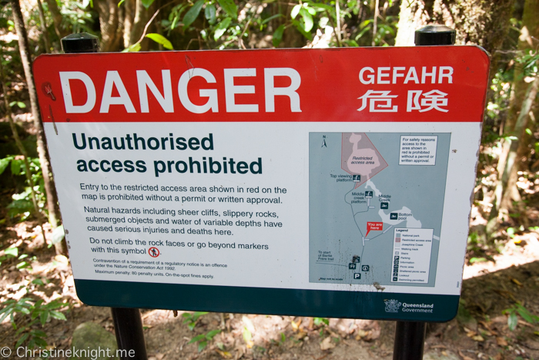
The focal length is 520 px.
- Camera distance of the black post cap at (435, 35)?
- 94.3 cm
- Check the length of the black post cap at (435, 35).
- 7.5 cm
